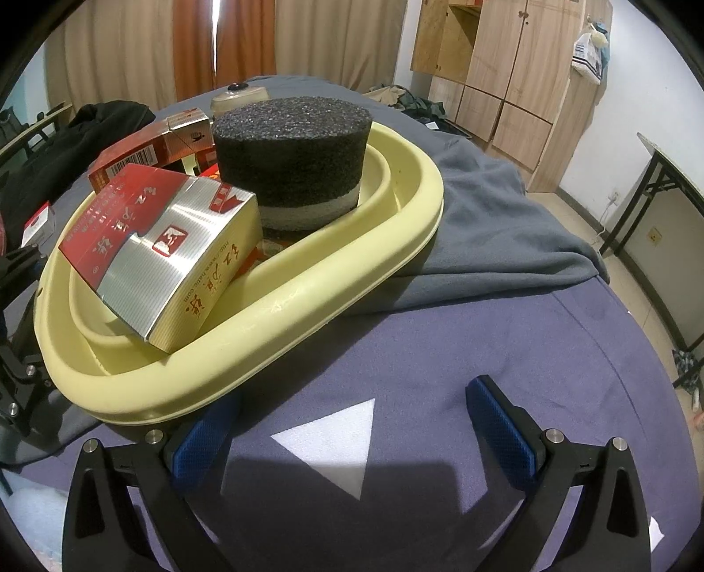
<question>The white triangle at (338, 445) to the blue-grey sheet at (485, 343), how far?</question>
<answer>approximately 8.3 cm</answer>
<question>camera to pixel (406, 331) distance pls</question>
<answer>approximately 12.6 cm</answer>
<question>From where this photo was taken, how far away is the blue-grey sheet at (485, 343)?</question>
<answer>approximately 12.4 cm</answer>
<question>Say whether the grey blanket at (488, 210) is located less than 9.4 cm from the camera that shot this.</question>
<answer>no</answer>
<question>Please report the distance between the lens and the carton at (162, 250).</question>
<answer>approximately 7.4 cm</answer>
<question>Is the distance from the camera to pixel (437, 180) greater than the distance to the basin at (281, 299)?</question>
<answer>yes</answer>
